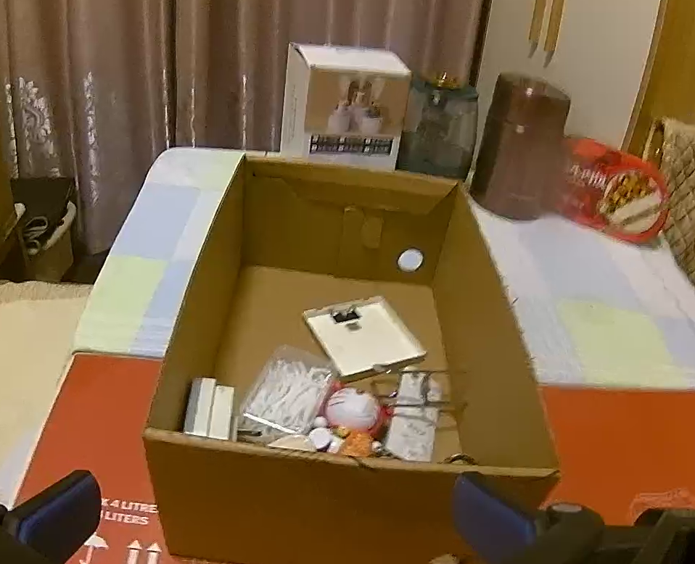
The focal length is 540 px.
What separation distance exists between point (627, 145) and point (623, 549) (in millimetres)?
922

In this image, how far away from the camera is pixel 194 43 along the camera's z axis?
1353 mm

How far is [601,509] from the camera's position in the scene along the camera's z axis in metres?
0.382

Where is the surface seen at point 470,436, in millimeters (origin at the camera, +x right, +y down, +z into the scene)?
(95, 114, 392)

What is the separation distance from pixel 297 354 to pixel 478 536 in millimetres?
367

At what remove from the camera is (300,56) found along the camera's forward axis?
636 mm

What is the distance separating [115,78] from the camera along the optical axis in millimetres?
1463

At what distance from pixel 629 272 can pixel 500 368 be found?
456 mm

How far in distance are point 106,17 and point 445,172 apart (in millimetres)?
1197

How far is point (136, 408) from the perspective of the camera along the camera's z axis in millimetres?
399

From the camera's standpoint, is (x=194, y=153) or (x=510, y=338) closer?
(x=510, y=338)

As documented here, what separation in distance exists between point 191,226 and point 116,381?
24.9 cm

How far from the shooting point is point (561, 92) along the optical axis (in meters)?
0.696

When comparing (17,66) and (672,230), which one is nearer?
(672,230)

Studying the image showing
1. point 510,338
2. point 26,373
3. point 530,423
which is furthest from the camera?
point 26,373

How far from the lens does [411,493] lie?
252mm

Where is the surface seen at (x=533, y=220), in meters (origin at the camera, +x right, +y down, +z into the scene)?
(0.276, -0.095, 0.767)

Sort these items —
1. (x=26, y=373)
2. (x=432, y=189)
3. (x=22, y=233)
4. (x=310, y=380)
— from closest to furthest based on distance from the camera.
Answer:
(x=310, y=380), (x=432, y=189), (x=26, y=373), (x=22, y=233)

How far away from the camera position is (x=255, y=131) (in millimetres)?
1585

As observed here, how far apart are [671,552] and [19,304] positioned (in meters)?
1.019

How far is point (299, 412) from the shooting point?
1.278 feet

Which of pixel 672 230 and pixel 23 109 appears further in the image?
pixel 23 109

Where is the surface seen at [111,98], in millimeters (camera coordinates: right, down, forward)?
(-706, -588, 1496)
